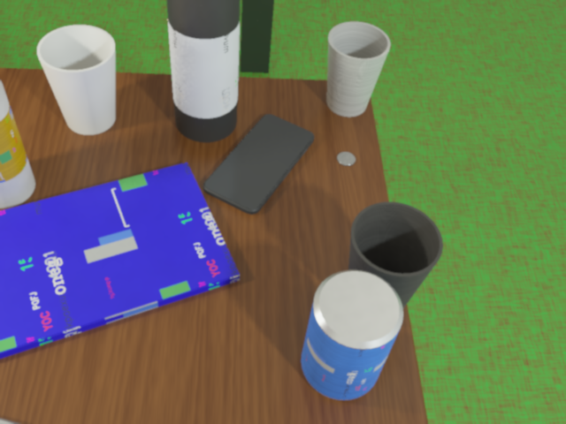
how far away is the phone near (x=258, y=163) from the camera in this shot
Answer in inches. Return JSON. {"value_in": 29.7}
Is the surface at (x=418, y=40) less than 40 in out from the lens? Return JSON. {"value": false}
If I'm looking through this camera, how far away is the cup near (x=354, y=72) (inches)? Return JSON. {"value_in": 30.0}
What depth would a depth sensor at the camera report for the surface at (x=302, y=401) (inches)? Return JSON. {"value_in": 23.1}
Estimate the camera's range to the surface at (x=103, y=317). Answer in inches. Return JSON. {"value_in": 24.1}
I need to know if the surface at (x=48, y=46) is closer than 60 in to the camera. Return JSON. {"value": true}
